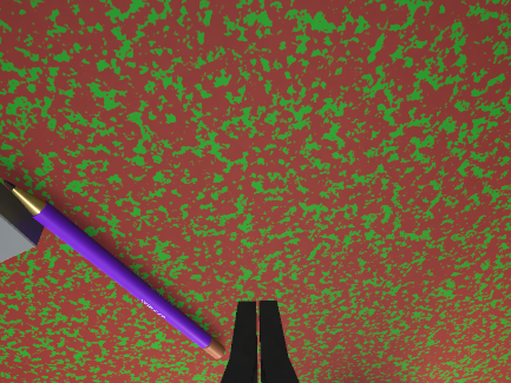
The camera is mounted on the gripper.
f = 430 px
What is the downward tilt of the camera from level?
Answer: ~52 deg
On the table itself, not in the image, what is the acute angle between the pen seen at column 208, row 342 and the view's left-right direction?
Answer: ~60 deg
